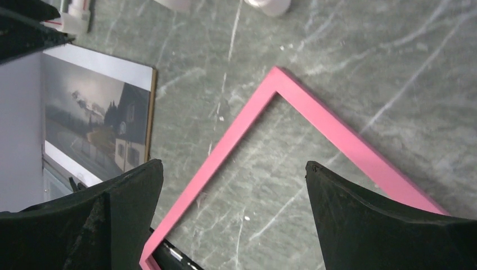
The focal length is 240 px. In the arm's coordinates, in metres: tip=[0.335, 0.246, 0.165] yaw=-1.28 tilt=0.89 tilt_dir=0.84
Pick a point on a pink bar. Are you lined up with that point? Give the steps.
Pink bar: at (403, 191)
Where the gripper would land if lowered vertically: (311, 133)
Error right in the image ≈ 0.092 m
Error up in the image ≈ -0.042 m
Image right, in the arm's axes = (cos(yaw), sin(yaw)) = (cos(-1.28), sin(-1.28)) = (0.287, -0.958)
Image up, in the arm's axes = (-sin(yaw), cos(yaw)) = (0.958, 0.287)
Move = error right × image right + error up × image up = 0.092 × (0.287, -0.958) + (-0.042) × (0.958, 0.287) = (-0.014, -0.100) m
New position = tip + move = (0.335, 0.246) + (-0.014, -0.100) = (0.321, 0.146) m
Length of the move = √((-0.014)² + (-0.100)²) = 0.101 m
Lined up (within 0.02 m)? 0.101 ≥ 0.02, so no
